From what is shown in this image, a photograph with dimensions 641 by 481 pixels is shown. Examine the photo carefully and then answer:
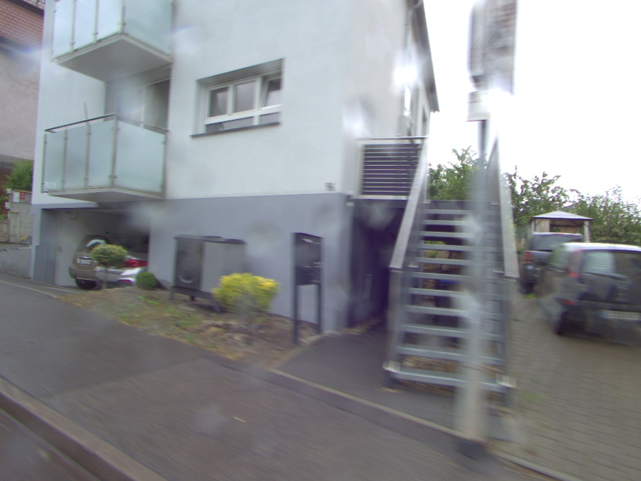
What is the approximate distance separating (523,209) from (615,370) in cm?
3054

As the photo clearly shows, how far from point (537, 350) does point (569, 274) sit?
1.37 metres

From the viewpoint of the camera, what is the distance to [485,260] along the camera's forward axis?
289 cm

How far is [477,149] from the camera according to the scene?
9.66 ft

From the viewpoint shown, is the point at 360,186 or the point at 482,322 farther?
the point at 360,186

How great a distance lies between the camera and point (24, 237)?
48.3 feet

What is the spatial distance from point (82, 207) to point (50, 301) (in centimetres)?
463

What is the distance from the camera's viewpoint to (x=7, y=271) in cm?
1176

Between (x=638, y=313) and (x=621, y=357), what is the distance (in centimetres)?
75

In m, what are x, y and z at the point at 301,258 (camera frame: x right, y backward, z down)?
(-0.23, -5.38, 0.22)

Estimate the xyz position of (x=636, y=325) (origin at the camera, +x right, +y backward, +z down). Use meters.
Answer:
(4.57, -5.68, 1.17)

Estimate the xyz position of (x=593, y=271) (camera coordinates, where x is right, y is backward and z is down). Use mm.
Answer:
(4187, -6124, 455)

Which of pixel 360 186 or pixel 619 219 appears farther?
pixel 619 219

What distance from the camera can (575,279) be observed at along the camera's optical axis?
6092 millimetres

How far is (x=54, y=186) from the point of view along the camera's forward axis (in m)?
9.34

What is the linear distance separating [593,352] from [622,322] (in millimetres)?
695

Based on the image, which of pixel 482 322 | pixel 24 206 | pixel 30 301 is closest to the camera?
pixel 482 322

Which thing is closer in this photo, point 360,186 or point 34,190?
point 360,186

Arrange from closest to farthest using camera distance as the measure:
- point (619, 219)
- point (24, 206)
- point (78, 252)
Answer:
point (78, 252) < point (24, 206) < point (619, 219)

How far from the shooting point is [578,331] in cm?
661

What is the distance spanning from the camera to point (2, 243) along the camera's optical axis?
46.7ft

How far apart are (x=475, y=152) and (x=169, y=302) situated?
19.6 feet

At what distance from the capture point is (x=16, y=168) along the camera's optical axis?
15595 mm
